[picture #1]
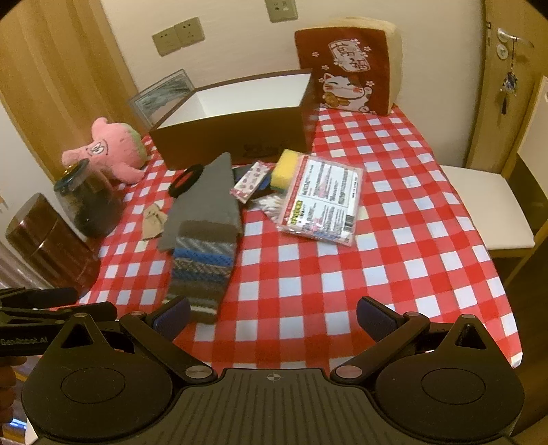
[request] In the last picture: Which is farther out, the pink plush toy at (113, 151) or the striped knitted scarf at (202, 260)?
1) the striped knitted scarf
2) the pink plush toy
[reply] 2)
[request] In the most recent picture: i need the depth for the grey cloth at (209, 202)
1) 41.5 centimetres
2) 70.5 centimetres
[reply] 1)
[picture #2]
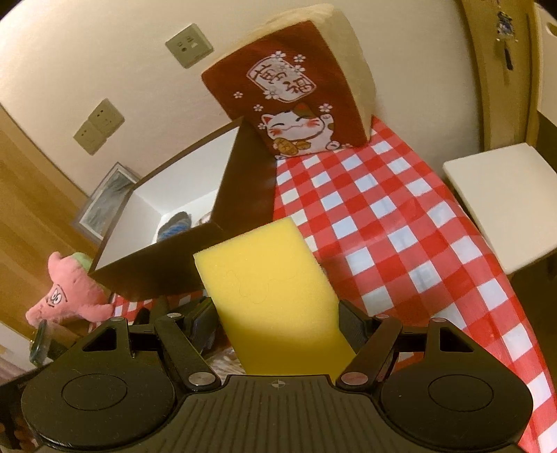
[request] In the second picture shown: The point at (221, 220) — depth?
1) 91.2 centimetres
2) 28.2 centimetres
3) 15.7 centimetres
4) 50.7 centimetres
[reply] 2)
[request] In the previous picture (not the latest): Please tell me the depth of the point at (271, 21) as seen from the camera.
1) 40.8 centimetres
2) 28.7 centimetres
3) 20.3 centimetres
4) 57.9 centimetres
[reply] 4)
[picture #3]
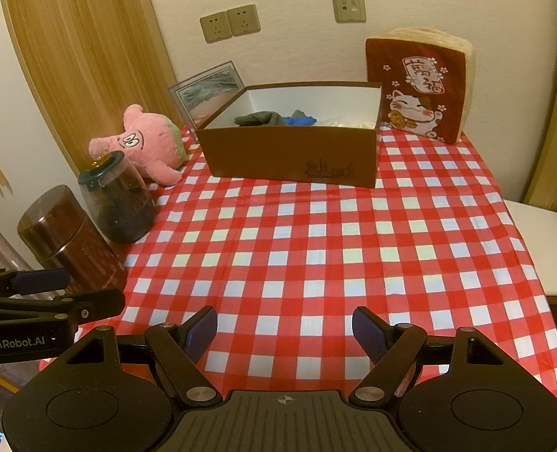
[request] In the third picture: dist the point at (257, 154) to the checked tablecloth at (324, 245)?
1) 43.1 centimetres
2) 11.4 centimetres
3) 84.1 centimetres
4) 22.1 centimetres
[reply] 4)
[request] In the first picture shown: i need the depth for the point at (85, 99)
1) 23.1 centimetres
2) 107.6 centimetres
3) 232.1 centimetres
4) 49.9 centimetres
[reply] 4)
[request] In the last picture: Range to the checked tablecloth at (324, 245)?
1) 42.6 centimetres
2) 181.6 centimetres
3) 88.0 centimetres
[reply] 1)
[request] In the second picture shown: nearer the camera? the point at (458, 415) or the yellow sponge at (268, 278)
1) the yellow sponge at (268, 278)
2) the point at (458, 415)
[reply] 2)
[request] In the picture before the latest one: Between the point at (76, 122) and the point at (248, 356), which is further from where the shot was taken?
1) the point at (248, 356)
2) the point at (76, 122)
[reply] 2)
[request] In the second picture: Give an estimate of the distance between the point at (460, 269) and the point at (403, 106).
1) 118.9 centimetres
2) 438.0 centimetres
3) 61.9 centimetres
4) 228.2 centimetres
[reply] 3)
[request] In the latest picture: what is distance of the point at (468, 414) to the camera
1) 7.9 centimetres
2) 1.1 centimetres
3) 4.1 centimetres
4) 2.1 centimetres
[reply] 3)
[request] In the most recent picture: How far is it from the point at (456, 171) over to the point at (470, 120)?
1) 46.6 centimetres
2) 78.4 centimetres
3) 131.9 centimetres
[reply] 1)
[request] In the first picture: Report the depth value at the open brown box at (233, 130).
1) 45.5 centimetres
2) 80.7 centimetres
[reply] 1)
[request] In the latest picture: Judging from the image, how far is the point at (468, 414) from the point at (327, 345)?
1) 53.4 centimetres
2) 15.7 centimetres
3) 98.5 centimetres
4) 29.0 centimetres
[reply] 4)
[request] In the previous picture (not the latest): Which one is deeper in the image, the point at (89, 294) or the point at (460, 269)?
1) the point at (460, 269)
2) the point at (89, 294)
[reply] 2)
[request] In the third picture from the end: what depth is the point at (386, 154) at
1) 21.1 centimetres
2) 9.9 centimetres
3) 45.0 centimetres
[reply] 3)
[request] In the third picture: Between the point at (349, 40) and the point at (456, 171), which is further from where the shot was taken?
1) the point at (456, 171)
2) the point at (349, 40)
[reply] 2)
